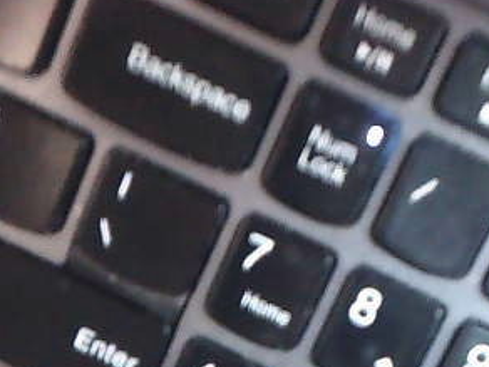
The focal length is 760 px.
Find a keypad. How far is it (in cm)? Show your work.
Pixel: (380, 325)
Opposite edges: (332, 314), (421, 358)
Span in the image = √((421 - 332)² + (358 - 314)²) = 99 px
Real span ≈ 1.3 cm
Distance = focal length × real span / span in the image = 760 × 1.3 / 99 = 10.0 cm
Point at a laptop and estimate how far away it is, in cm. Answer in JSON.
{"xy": [340, 225], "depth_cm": 9.5}
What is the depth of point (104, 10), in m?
0.094
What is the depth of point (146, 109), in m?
0.095
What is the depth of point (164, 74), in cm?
9.4
